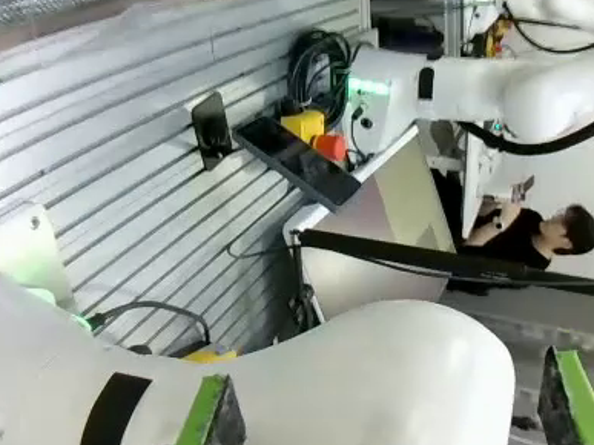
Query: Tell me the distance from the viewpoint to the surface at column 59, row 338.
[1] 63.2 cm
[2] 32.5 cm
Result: 2
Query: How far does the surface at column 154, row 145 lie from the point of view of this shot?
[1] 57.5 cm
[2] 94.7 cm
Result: 1
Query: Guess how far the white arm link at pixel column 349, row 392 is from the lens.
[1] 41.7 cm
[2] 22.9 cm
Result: 2
